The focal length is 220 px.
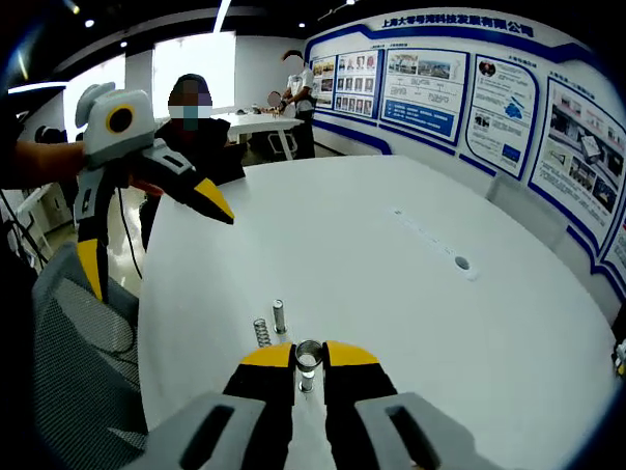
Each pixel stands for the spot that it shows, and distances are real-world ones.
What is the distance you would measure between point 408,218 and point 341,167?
37.9 centimetres

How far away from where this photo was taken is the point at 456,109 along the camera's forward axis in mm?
1572

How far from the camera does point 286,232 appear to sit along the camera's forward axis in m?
0.44

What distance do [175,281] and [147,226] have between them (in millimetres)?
791

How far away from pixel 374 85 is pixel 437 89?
1039 mm

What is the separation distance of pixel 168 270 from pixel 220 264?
0.339ft

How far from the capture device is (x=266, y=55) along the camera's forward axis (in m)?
3.32

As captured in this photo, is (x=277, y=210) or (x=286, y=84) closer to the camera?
(x=277, y=210)

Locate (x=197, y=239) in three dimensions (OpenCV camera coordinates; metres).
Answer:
(-0.239, 0.008, 0.409)

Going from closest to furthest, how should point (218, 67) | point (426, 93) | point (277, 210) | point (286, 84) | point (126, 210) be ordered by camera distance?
point (277, 210), point (426, 93), point (126, 210), point (218, 67), point (286, 84)

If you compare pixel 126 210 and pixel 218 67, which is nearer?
pixel 126 210

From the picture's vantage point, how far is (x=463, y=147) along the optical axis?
1677mm

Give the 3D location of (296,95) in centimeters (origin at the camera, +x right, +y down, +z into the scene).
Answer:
(-18.6, -165.4, 222.2)

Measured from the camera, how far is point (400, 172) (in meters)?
0.83

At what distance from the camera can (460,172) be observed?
5.932ft

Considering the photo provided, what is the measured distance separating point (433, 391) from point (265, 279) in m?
0.30

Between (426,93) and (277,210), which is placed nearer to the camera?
(277,210)

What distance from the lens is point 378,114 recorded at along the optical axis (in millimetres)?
2575

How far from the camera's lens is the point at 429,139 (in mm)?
2022

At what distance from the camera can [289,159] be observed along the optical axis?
225.3cm

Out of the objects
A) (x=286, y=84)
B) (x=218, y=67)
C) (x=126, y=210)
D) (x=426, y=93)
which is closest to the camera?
(x=426, y=93)

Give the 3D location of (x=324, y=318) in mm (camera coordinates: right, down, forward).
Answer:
(17, 113, 284)

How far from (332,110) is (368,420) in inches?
163.20
